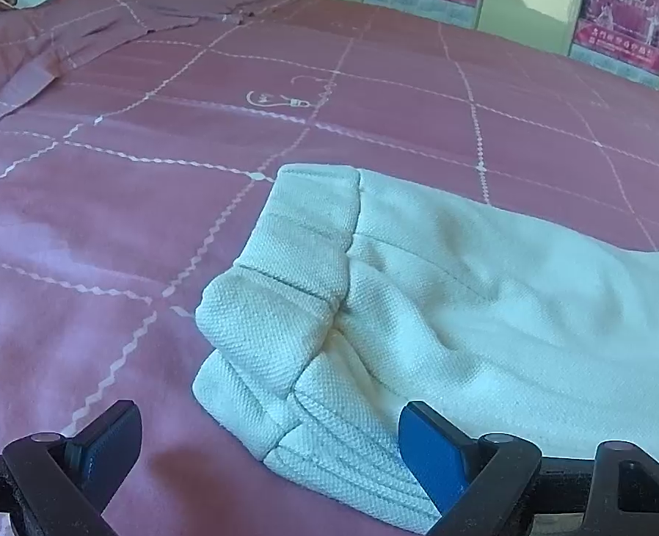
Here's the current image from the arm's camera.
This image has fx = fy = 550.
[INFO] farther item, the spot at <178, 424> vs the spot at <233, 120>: The spot at <233, 120>.
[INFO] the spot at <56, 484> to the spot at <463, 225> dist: 9.5 inches.
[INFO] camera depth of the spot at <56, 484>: 3.0 inches.
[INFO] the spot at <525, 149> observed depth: 19.5 inches.
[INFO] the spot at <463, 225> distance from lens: 11.0 inches.
